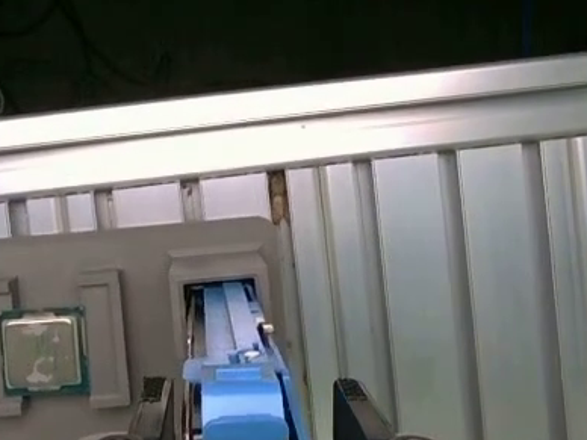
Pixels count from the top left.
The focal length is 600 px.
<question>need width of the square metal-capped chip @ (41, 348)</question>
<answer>0.04 m.</answer>
